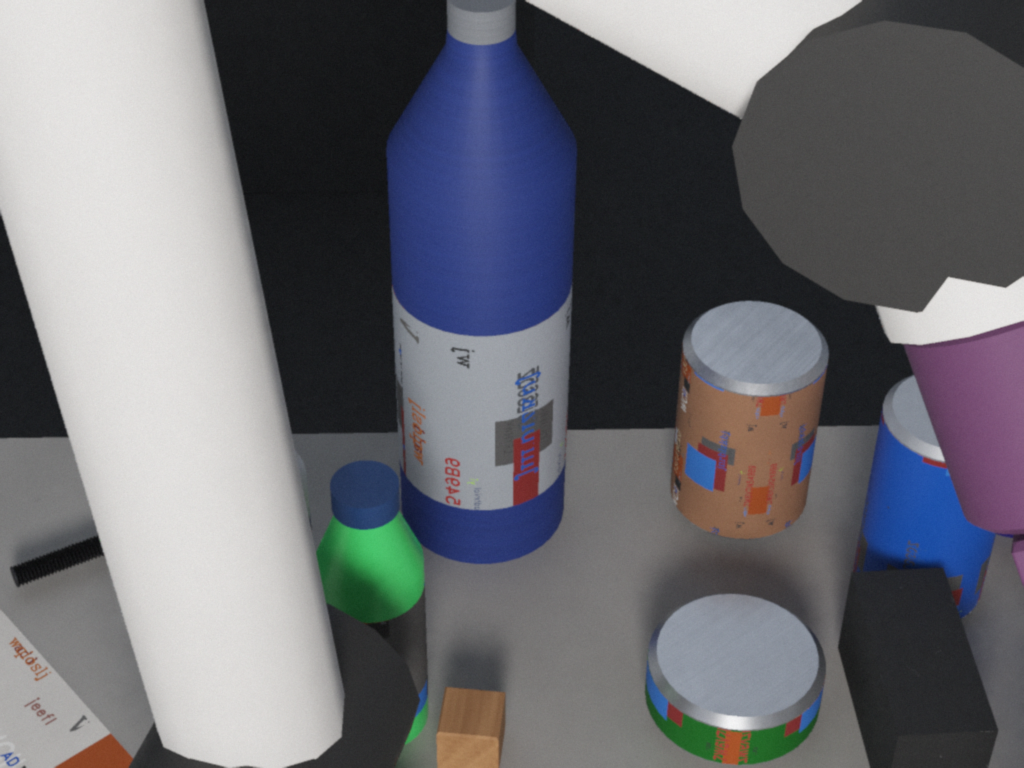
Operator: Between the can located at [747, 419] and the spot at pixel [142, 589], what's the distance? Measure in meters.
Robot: 0.388 meters
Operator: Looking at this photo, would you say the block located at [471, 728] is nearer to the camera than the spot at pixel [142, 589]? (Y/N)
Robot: N
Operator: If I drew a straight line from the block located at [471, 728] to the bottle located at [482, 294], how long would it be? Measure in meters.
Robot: 0.201 meters
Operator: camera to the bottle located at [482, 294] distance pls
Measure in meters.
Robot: 0.875 meters
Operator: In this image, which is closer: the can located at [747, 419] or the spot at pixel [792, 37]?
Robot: The spot at pixel [792, 37]
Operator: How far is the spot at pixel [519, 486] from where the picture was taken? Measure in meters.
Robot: 0.962 meters
